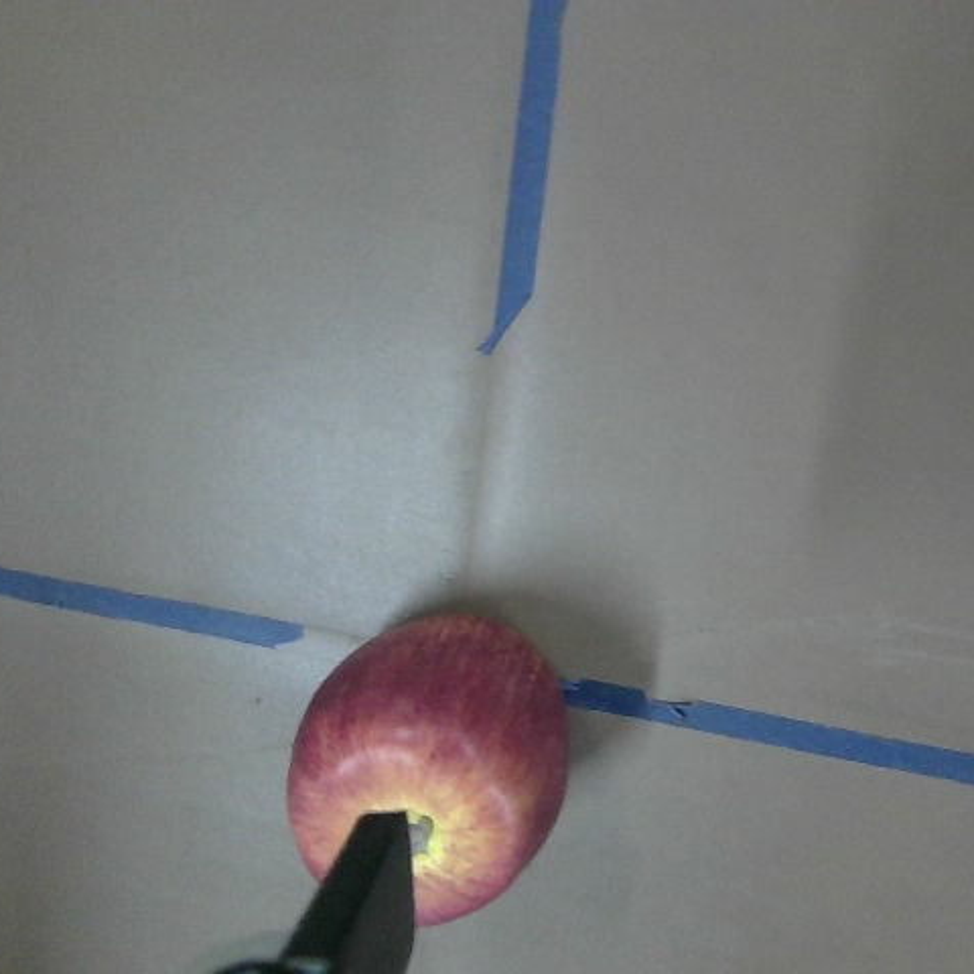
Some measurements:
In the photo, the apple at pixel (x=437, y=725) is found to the left of the gripper.
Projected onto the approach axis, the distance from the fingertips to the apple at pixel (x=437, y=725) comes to 0.077 metres.
